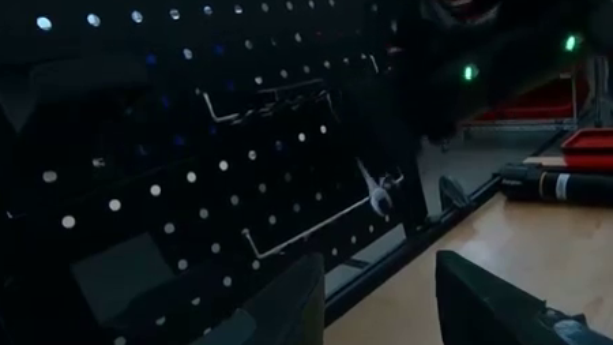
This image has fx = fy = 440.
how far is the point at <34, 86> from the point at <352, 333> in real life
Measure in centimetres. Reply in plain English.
Straight-line distance, the point at <352, 333> to the point at <34, 86>: 32.0 cm.
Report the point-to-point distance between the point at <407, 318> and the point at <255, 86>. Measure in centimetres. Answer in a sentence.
Between the point at <407, 318> and the point at <255, 86>, the distance is 26.5 cm.
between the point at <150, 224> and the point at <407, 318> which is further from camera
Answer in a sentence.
Between the point at <150, 224> and the point at <407, 318>, the more distant from the lens is the point at <407, 318>.
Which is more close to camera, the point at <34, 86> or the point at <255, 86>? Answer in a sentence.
Checking the point at <34, 86> against the point at <255, 86>, the one with less depth is the point at <34, 86>.
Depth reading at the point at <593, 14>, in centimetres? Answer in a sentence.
The point at <593, 14> lies at roughly 23.9 cm from the camera.
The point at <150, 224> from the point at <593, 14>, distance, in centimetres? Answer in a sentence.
A straight line from the point at <150, 224> to the point at <593, 14> would be 32.9 cm long.
